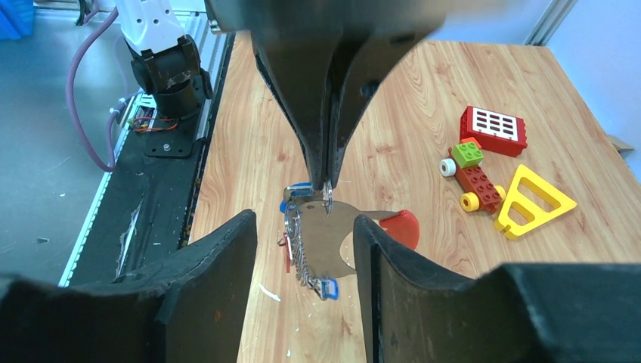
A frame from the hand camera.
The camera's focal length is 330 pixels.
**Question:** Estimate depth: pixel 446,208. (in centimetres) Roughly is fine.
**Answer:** Roughly 48 cm.

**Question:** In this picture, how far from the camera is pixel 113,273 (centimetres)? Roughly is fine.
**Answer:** Roughly 39 cm.

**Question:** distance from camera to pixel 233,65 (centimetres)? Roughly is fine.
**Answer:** Roughly 63 cm.

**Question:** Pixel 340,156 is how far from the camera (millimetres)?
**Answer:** Roughly 157 mm.

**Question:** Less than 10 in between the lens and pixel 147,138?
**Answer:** No.

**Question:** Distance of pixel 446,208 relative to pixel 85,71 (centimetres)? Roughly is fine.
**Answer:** Roughly 67 cm.

